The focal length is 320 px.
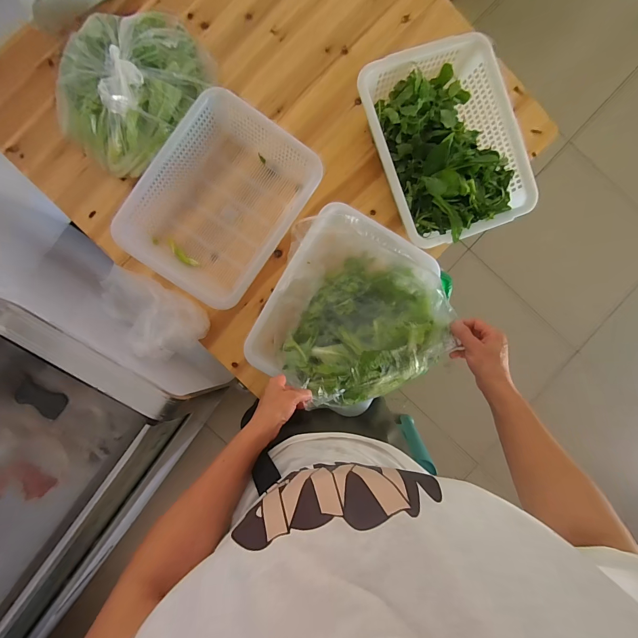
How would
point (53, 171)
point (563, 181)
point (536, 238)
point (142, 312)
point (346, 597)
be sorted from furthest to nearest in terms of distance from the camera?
point (536, 238)
point (563, 181)
point (53, 171)
point (142, 312)
point (346, 597)

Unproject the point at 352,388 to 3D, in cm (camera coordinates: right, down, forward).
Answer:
(5.4, 11.2, 51.4)

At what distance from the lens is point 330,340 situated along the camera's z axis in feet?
1.785

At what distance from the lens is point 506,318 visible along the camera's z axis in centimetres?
153.0

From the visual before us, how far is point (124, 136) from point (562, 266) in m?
1.602

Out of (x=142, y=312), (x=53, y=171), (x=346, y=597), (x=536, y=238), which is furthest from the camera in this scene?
(x=536, y=238)

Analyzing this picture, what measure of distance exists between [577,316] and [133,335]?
5.201 feet

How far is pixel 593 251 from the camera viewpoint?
49.72 inches

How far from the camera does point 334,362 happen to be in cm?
52.1

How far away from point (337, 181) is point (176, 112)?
0.310m

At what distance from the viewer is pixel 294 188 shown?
0.649 m

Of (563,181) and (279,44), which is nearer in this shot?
(279,44)

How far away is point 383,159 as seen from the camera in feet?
1.882

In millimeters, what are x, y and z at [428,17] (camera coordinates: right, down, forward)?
(224, -619, 656)

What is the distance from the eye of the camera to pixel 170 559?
29.4 cm

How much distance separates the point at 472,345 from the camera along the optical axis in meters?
0.453

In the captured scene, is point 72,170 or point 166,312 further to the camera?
point 72,170

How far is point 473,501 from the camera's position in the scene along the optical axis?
238mm

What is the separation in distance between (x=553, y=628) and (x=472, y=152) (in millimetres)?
632

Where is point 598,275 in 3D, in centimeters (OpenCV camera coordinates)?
(109.8, -16.9, 125.6)

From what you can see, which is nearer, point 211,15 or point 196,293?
point 196,293

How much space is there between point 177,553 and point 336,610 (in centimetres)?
19.8

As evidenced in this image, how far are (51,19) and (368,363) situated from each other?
2.637 feet
